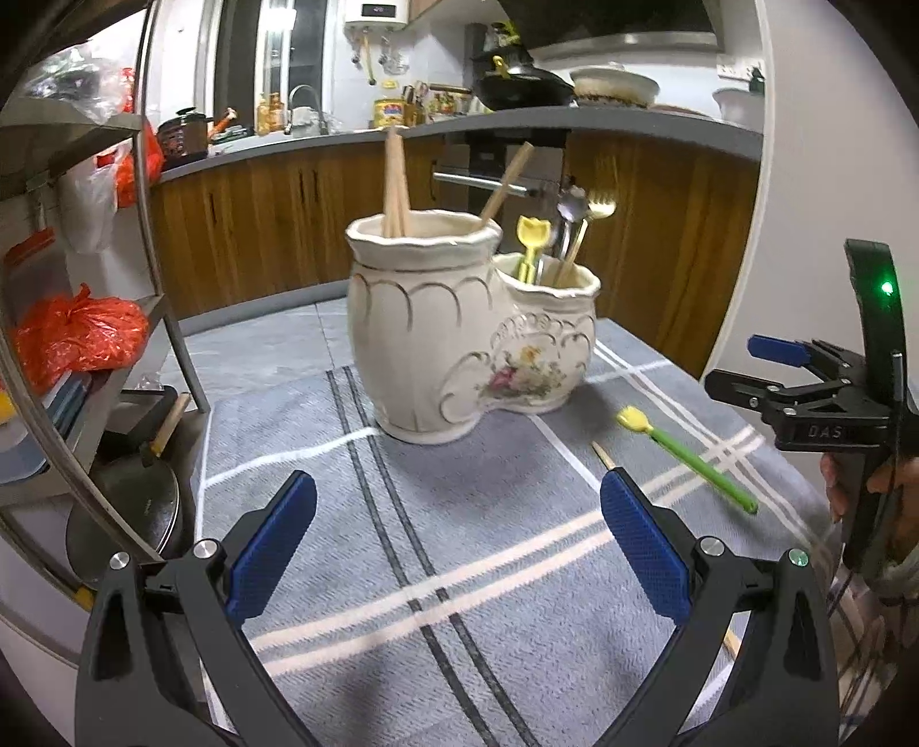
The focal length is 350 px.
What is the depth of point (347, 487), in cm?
19.7
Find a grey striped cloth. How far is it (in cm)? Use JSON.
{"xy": [459, 574], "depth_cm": 15.7}
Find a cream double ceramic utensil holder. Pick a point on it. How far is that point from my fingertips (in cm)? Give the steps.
Where the fingertips would meet: at (454, 469), depth ≈ 13.1 cm
Cream double ceramic utensil holder: at (459, 333), depth ≈ 17.8 cm
Forward = object depth - fingertip depth = 17.8 - 13.1 = 4.7 cm
Right of the fingertips ≈ 0.2 cm
Down from the fingertips ≈ -5.7 cm
Straight-line distance = sqrt(forward^2 + right^2 + down^2) = sqrt(4.7^2 + 0.2^2 + (-5.7)^2) = 7.4 cm
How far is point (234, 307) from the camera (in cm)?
138.9
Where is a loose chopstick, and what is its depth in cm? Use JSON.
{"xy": [603, 453], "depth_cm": 22.4}
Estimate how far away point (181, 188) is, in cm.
97.1
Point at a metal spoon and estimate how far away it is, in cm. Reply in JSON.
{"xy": [566, 229], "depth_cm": 25.4}
